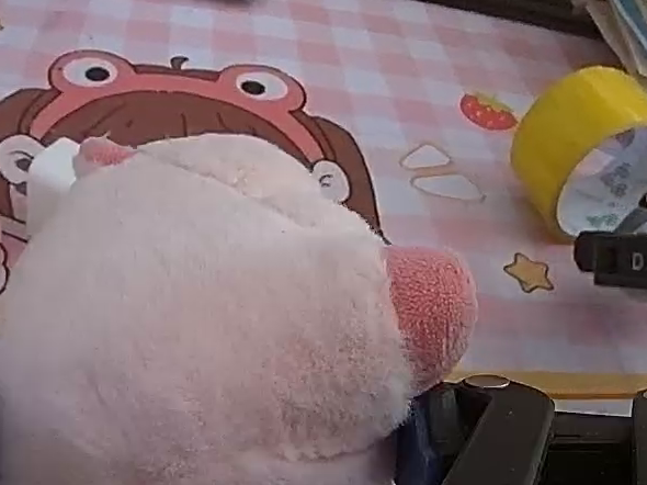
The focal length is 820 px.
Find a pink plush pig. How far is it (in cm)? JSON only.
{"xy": [213, 352], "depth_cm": 10.0}
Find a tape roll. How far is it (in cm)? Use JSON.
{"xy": [591, 145], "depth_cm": 34.8}
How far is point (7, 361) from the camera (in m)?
0.108
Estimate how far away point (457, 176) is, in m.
0.424
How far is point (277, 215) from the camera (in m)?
0.112
